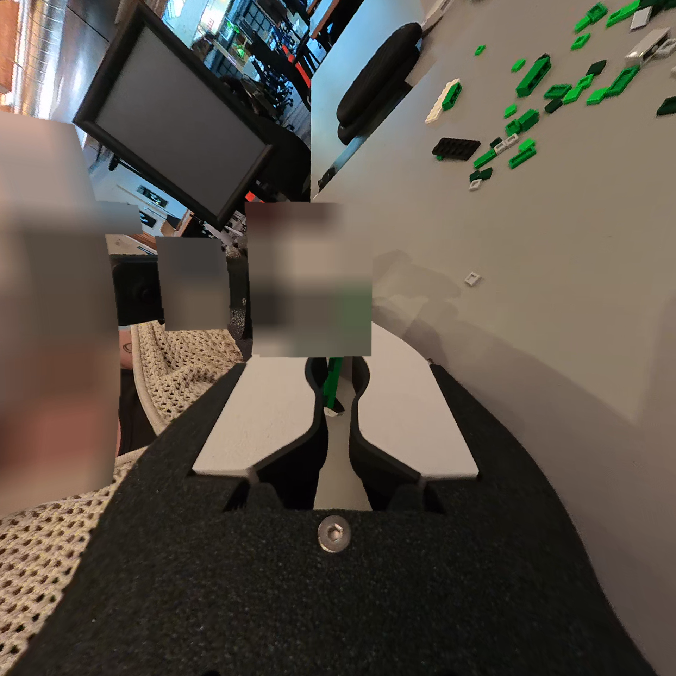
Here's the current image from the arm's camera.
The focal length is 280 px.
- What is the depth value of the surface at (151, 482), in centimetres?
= 6.1
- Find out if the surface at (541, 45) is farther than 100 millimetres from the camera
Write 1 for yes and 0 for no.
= 1
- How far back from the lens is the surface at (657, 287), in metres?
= 0.125
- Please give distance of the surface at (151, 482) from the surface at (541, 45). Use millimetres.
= 392
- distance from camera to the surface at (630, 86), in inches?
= 6.7
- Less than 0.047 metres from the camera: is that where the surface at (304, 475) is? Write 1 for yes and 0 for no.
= 0
